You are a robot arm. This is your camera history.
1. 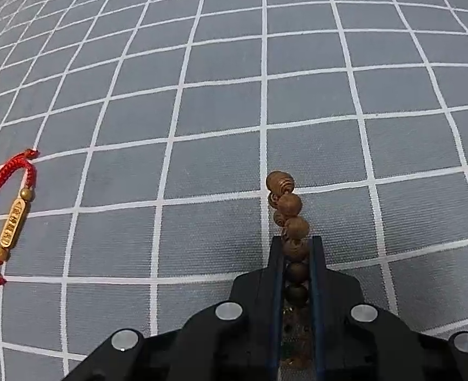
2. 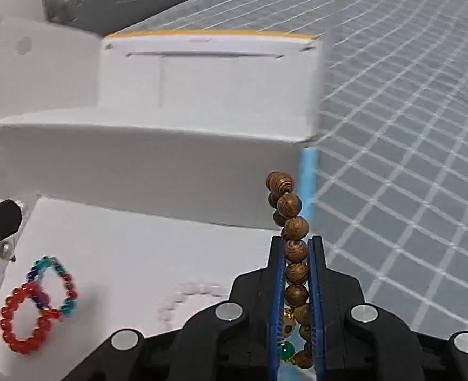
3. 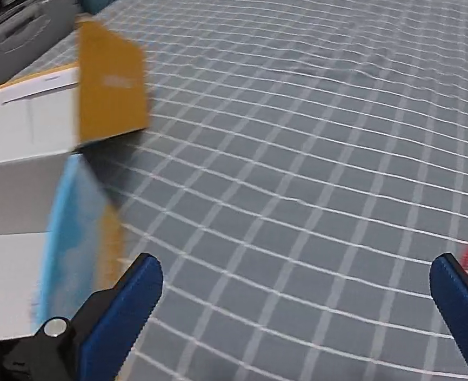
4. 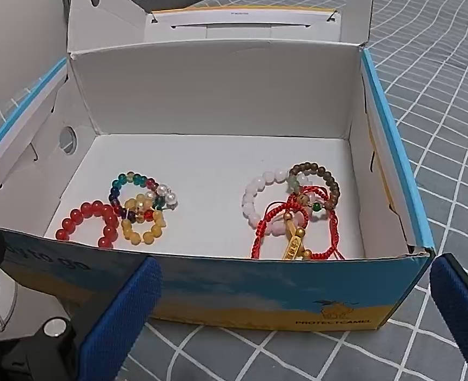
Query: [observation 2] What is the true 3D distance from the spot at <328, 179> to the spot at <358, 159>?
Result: 5.5 cm
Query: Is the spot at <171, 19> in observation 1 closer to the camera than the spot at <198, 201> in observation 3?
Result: yes
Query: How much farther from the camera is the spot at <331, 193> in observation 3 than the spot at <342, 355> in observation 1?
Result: 30.0 cm
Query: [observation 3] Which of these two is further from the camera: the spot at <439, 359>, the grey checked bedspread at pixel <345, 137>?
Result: the grey checked bedspread at pixel <345, 137>
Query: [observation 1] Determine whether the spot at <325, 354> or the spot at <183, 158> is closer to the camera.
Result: the spot at <325, 354>
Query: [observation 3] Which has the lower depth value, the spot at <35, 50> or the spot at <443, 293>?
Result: the spot at <443, 293>
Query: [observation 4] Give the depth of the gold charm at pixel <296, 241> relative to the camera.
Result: 27.3 cm
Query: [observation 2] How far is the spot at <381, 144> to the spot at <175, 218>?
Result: 26.9 cm
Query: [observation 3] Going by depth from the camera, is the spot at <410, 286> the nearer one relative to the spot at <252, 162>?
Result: yes
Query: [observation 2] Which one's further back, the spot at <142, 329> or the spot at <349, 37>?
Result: the spot at <349, 37>
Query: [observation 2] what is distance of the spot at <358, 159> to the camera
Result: 38.0 cm
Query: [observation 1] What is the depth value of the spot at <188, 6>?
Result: 23.0 cm
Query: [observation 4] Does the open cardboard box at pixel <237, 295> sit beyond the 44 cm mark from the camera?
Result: no
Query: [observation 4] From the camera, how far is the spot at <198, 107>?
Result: 37.2 cm
